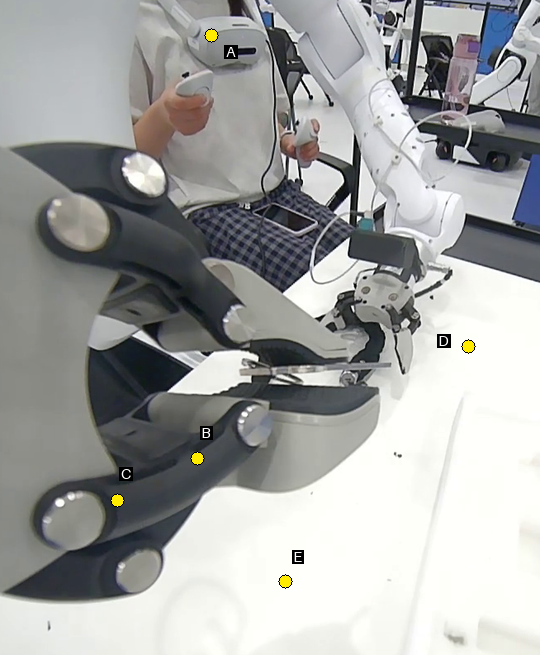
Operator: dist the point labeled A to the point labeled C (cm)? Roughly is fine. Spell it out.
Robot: Ninety-four centimetres
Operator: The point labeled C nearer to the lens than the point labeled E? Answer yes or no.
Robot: Yes
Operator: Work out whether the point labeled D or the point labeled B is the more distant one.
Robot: The point labeled D
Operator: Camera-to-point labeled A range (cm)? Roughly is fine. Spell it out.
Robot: Eighty-two centimetres
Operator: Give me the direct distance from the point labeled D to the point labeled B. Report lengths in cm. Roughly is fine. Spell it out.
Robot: Fifty-five centimetres
